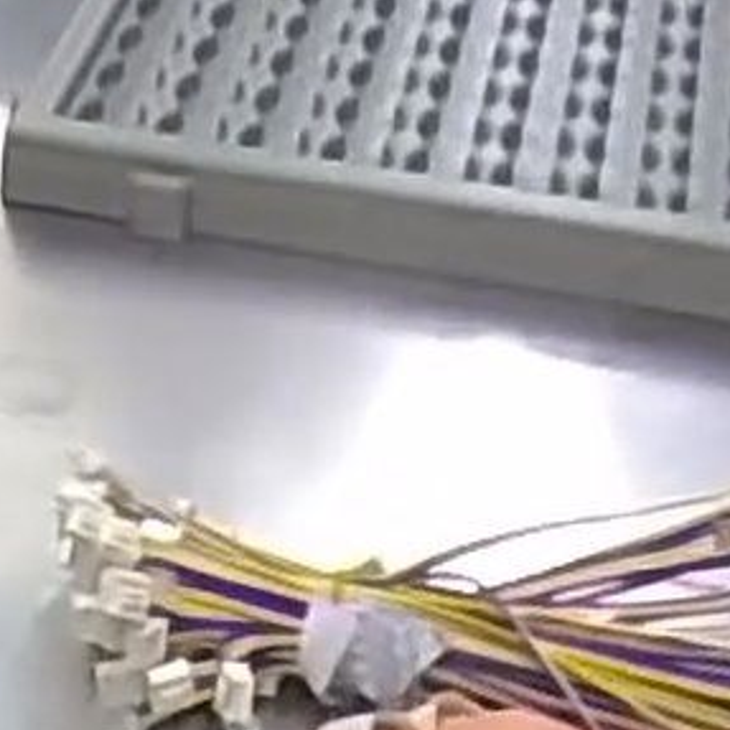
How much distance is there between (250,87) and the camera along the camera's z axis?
0.791 meters

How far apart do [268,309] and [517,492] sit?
12.1cm

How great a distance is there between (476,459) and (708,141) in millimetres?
188

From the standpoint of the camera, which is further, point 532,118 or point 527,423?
point 532,118

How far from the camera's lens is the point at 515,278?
0.726m

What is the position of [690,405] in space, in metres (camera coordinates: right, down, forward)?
(0.127, 0.015, 0.715)

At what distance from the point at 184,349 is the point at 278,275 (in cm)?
6.3

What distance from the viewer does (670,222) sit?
0.723 m

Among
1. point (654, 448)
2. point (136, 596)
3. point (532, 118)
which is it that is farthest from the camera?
point (532, 118)

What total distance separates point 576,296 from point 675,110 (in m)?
0.127

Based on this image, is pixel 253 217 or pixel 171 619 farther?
pixel 253 217

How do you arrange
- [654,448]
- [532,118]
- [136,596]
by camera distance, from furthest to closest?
[532,118], [654,448], [136,596]

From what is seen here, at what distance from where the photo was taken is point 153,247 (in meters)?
0.749

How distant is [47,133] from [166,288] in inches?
3.44

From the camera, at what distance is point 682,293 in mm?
719

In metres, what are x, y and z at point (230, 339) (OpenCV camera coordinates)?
(-0.053, -0.010, 0.705)

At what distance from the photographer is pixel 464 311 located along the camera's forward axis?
72.9cm

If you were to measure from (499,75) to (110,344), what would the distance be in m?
0.234

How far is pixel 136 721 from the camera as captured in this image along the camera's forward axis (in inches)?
20.56

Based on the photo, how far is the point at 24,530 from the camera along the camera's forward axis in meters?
0.607

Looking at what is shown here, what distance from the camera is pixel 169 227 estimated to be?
29.29 inches

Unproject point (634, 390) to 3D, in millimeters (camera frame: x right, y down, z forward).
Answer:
(106, 9, 719)

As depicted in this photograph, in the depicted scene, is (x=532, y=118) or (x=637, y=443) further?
(x=532, y=118)
